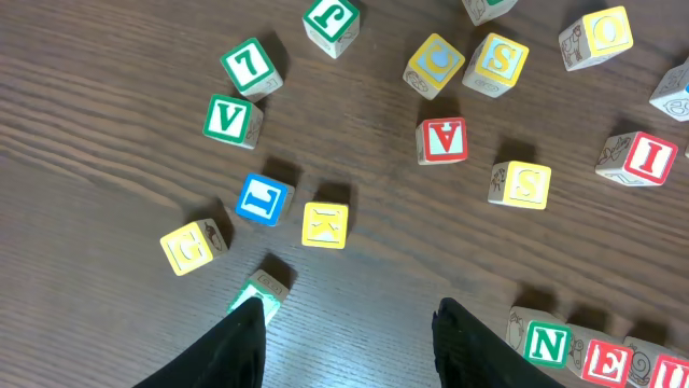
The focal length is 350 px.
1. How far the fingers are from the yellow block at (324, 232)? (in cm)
14.9
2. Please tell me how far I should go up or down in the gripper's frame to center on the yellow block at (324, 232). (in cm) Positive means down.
5.8
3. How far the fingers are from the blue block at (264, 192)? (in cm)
16.3
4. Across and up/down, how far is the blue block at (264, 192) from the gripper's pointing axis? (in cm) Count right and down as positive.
(-5.7, 3.4)
